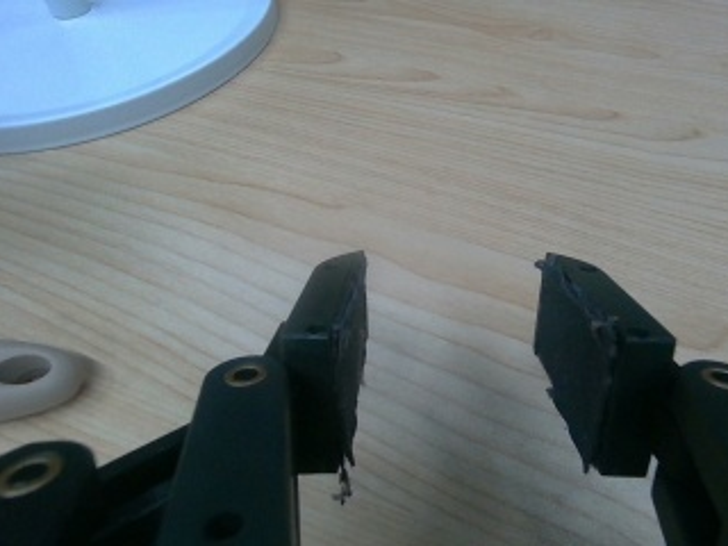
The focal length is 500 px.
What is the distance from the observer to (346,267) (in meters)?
0.099

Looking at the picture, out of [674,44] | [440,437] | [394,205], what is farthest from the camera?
[674,44]

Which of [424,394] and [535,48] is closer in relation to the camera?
[424,394]

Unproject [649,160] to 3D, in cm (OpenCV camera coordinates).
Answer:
(11.4, -4.5, 18.9)

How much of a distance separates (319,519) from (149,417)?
0.183 feet

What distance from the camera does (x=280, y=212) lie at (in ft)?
0.607

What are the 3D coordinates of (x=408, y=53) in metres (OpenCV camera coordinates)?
(0.023, -0.111, 0.247)

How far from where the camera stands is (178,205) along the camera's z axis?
0.191m

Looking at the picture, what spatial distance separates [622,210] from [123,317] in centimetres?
17.4

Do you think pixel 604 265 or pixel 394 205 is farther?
pixel 394 205

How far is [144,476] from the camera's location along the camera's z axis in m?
0.068

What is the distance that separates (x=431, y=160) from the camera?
19.7 centimetres

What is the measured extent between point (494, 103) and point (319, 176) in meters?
0.088

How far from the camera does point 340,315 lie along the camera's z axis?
8.1cm

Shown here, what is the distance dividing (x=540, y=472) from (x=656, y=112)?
6.67 inches

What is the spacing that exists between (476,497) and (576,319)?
0.062m

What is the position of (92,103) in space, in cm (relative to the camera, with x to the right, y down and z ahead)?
(-11.4, -7.1, 21.6)

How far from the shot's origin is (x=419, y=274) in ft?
0.536

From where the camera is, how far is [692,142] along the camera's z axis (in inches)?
7.60

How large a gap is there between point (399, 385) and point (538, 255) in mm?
66

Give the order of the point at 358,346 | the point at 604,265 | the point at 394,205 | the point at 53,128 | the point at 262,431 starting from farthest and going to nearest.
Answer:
the point at 53,128, the point at 394,205, the point at 604,265, the point at 358,346, the point at 262,431

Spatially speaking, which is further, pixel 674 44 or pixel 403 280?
pixel 674 44

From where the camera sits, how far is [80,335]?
0.159 m
